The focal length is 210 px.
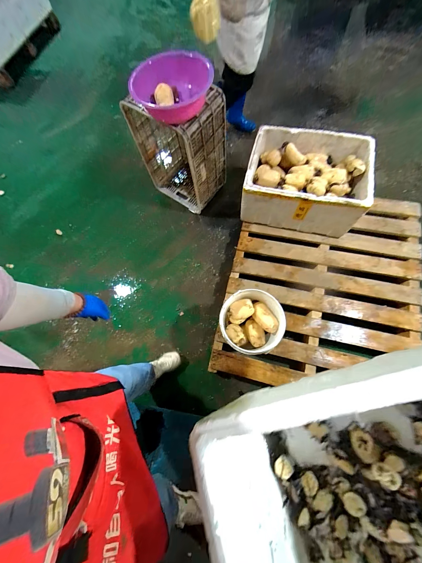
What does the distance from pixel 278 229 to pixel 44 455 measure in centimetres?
131.0

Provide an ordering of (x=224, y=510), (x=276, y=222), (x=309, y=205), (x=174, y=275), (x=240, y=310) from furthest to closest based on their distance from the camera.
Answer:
(x=174, y=275) → (x=276, y=222) → (x=309, y=205) → (x=240, y=310) → (x=224, y=510)

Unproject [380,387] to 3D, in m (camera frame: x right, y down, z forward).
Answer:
(0.207, 0.129, 0.258)

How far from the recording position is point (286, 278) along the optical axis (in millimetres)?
1183

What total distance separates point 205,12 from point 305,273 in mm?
1195

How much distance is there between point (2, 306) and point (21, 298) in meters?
0.11

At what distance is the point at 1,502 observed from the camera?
0.561 ft

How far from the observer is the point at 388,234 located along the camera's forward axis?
4.002 feet

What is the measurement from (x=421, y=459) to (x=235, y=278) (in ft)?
3.02

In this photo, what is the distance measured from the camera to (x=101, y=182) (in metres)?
1.81

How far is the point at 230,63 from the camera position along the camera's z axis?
3.871 ft

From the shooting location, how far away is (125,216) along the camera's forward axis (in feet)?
5.32

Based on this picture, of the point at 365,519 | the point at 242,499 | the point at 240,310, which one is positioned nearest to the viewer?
the point at 242,499

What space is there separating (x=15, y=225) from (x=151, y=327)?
132.6cm

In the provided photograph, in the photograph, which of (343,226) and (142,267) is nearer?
(343,226)

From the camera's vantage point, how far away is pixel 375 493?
0.40 metres

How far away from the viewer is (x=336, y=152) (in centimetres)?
119.9

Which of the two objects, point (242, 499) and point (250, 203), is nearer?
point (242, 499)

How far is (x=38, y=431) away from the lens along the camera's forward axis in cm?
21.9

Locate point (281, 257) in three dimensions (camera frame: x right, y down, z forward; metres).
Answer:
(0.414, -0.140, 1.235)

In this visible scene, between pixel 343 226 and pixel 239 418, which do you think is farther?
pixel 343 226

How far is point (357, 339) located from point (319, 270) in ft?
1.29

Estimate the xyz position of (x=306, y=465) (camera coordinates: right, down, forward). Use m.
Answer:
(0.217, 0.418, 0.480)
